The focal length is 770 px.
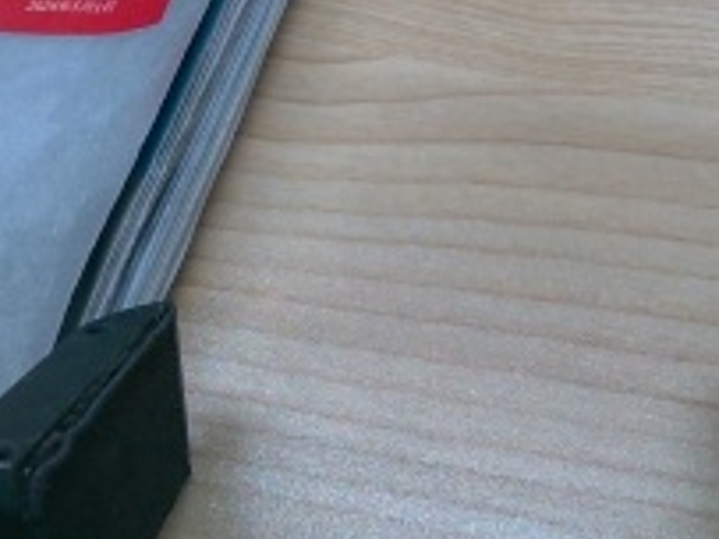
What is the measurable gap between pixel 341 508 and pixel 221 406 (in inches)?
0.87

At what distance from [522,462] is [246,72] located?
80 mm

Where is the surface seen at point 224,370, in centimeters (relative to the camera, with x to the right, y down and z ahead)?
(-1.9, 1.4, 11.0)

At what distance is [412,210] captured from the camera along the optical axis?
12.1cm

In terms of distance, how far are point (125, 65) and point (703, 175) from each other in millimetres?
97

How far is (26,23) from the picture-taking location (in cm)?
14.0

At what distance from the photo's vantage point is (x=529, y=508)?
0.10 metres

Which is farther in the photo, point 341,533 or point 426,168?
point 426,168

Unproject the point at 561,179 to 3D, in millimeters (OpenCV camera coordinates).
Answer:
(33, -14, 123)

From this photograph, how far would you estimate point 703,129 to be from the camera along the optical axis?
12.6 cm

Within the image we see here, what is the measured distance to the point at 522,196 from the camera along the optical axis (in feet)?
0.40

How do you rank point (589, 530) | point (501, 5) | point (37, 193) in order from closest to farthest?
point (589, 530) < point (37, 193) < point (501, 5)

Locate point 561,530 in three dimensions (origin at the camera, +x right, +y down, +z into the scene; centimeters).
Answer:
(2.6, 3.3, 9.6)

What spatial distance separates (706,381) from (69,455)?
0.269 ft

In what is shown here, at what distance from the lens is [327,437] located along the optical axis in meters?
0.10

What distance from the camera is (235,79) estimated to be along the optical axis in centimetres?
13.4

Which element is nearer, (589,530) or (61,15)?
(589,530)

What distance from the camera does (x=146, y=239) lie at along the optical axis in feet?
0.39

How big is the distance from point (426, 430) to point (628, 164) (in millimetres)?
56

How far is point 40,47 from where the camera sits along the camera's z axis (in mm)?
136

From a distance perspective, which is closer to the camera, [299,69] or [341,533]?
[341,533]

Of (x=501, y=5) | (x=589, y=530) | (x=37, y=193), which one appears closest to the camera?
(x=589, y=530)
